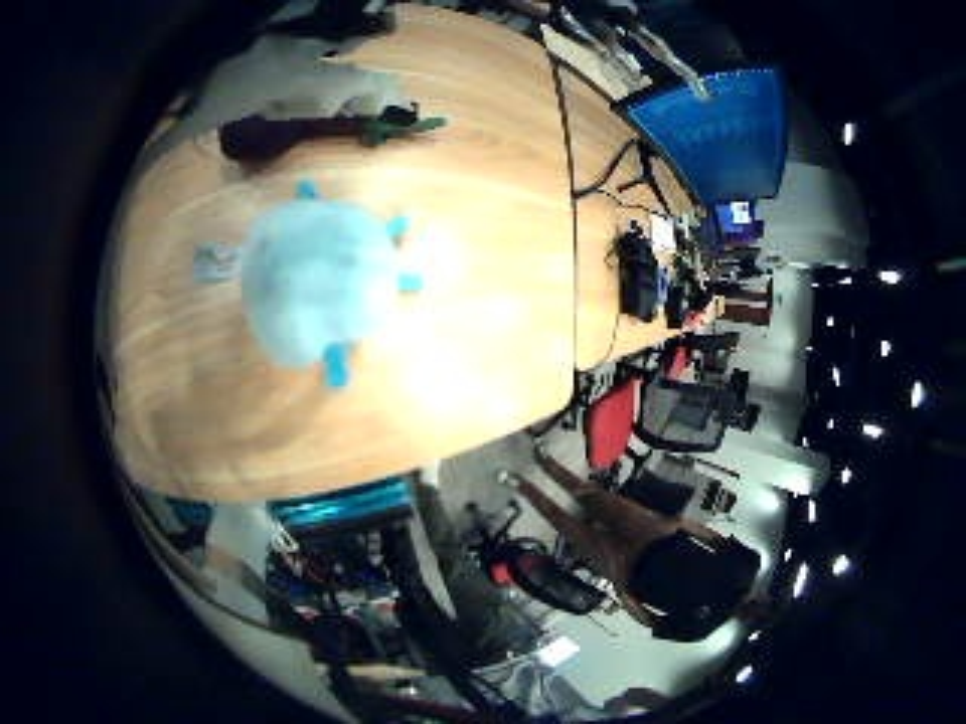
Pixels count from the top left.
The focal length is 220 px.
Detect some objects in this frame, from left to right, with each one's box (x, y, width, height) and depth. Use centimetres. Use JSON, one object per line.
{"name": "red chair", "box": [583, 377, 57, 94], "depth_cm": 97.6}
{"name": "black bag", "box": [613, 223, 45, 100], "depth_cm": 45.6}
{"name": "black office chair", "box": [619, 468, 75, 48], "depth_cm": 157.9}
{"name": "red chair", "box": [664, 341, 27, 39], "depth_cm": 158.4}

